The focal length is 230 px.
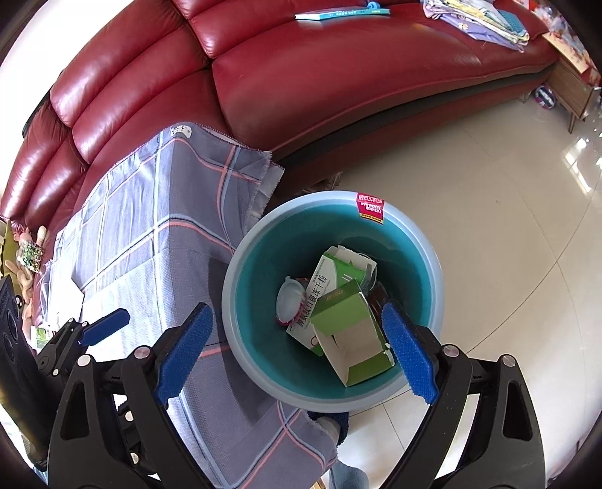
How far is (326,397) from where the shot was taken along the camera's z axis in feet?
0.636

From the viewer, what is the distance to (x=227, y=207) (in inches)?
16.30

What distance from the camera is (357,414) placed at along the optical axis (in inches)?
19.72

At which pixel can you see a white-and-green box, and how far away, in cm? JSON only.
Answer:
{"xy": [331, 274], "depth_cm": 33.0}

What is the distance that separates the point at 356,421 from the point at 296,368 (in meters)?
0.443

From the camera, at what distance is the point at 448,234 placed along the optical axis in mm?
594

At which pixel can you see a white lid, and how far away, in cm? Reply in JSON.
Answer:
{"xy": [289, 301], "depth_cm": 35.5}

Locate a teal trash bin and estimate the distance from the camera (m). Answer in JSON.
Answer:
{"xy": [229, 286], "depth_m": 0.249}

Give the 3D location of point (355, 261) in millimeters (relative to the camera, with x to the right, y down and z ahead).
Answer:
(84, 27, 327)

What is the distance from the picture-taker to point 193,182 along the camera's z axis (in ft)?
1.022

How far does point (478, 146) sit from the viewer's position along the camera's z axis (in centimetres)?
64.0

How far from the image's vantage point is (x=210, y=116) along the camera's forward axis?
42.7 centimetres

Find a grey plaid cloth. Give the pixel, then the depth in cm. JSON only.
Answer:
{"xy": [151, 232], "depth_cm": 24.7}

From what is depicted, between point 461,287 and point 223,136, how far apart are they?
710mm

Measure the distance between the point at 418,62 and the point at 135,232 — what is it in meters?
0.653

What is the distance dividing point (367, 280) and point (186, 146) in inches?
13.85

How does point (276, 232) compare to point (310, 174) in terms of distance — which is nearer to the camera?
point (276, 232)

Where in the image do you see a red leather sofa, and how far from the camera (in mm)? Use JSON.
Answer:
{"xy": [339, 75], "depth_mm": 380}

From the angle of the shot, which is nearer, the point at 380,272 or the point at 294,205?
the point at 294,205

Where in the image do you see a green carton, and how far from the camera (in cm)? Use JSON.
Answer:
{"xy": [345, 315], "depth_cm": 21.8}

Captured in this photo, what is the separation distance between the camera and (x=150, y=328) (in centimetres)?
20.1

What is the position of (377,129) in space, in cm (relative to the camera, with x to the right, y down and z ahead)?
(20.0, -28.3, 50.8)

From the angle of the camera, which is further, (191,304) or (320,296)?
(320,296)
